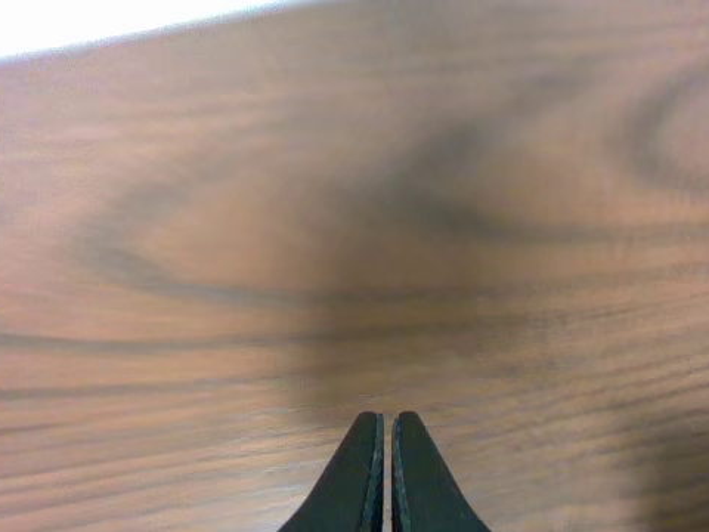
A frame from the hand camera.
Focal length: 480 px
Camera-to-point at (359, 163) range (millimeters)? 196
i need the depth for the point at (176, 364)
Report lengths in millimeters. 181
Depth estimate for the point at (371, 207), please. Report lengths in millimeters. 191
Depth-wise, which is further back, the point at (222, 491) or the point at (564, 59)? point at (564, 59)
I'd like to know which is nearer the camera: the point at (154, 64) or the point at (563, 401). point at (563, 401)
how far the point at (176, 364) from the point at (154, 64)
Report lengths in millimeters. 134
Please determine how far apart the point at (359, 163) and the point at (564, 59) are. Report lengths in millimeters. 101
Compute the norm of the vector from the point at (563, 401) to the point at (371, 207). Report lengths in millimeters. 101
